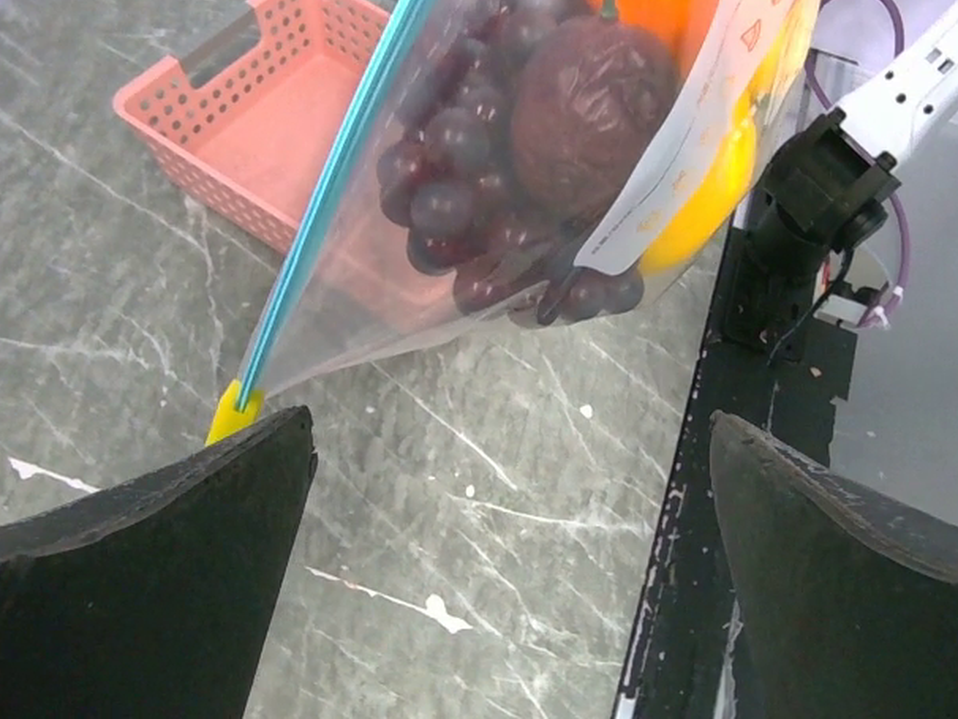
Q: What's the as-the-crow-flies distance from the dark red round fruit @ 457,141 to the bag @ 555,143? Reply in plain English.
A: 29 millimeters
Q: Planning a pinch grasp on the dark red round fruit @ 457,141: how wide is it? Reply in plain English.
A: 19 millimeters wide.
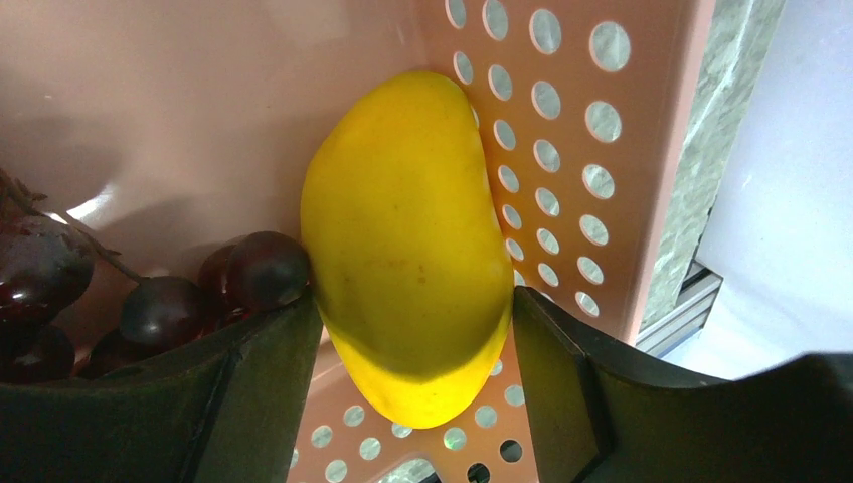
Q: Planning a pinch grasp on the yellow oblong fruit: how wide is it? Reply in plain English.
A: 56 millimeters wide.
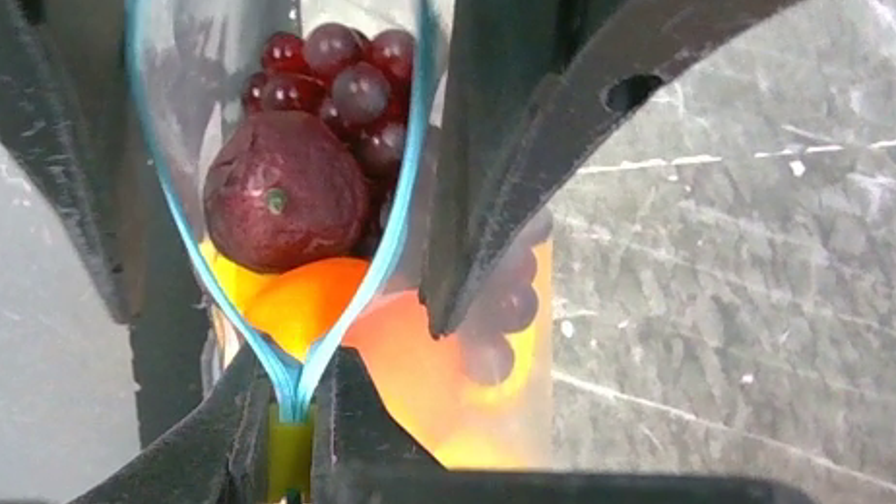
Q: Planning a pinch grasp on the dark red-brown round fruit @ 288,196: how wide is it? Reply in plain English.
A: 52 millimeters wide.
